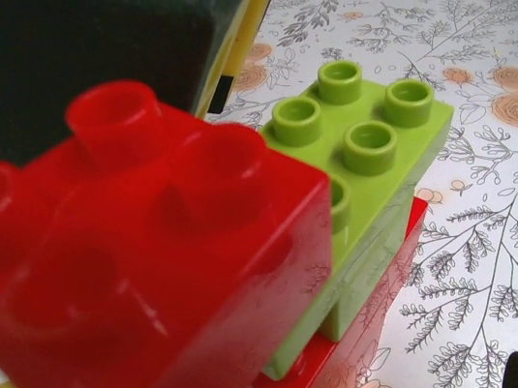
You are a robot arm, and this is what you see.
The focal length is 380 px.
Q: On the horizontal interval spanning the centers of the square red lego brick at 167,256 and the green brick at 372,134, which end, right or left, is the square red lego brick at 167,256 at?
A: left
Q: Would the square red lego brick at 167,256 have to move leftward in the picture to reach its centre?
A: no
Q: Suppose a laser rangefinder on the camera measures both. Which reflection returns sooner, the green brick at 372,134 or the square red lego brick at 167,256?
A: the square red lego brick
Q: Is the green brick at 372,134's pixel x-coordinate greater than half the image width?
A: yes
Q: Suppose someone insists the green brick at 372,134 is not closer to the camera than the square red lego brick at 167,256. Are they wrong or right?
A: right
